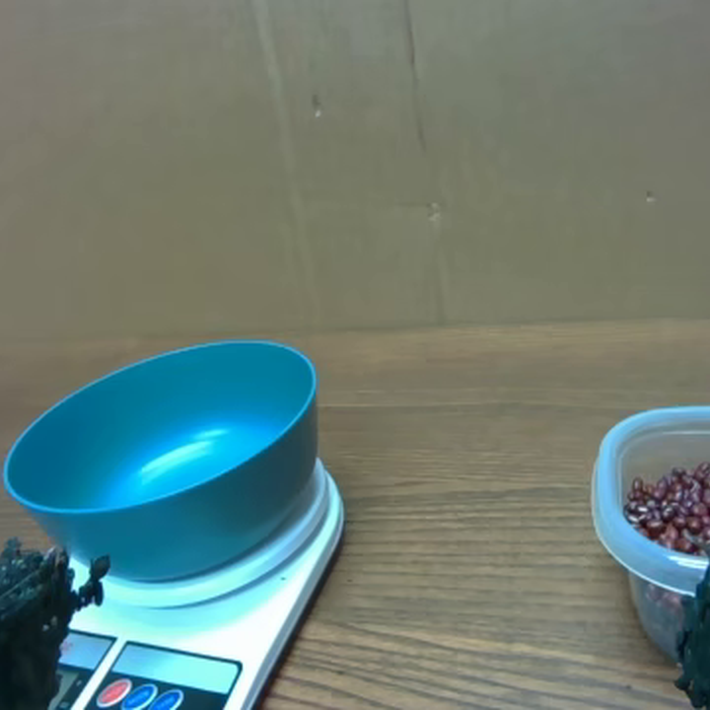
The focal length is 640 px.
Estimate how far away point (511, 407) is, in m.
0.496
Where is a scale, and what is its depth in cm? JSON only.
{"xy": [178, 647], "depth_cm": 30.4}
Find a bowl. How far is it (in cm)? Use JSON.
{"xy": [160, 466], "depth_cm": 41.0}
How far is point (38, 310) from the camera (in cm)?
80.7
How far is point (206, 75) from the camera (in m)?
0.619
